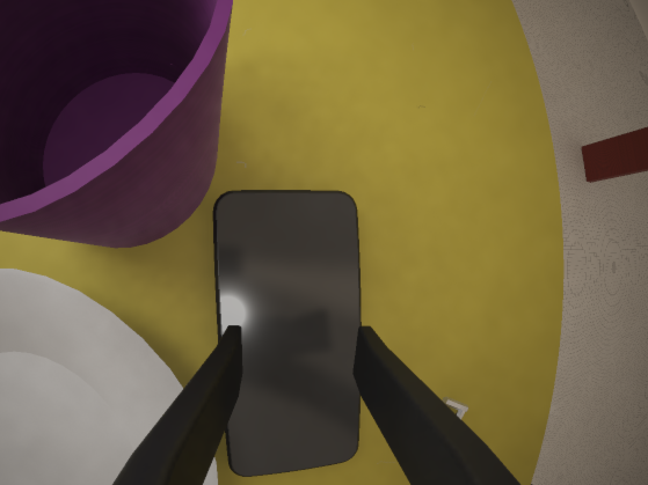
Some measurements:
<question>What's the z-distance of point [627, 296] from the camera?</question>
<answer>1582 millimeters</answer>
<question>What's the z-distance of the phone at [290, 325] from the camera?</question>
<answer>155 millimeters</answer>
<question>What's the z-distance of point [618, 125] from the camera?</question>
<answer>1674 millimeters</answer>
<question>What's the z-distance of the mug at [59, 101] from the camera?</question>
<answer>122 millimeters</answer>
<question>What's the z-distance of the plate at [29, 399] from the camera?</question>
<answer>115 millimeters</answer>
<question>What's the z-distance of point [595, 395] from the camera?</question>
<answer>1448 millimeters</answer>
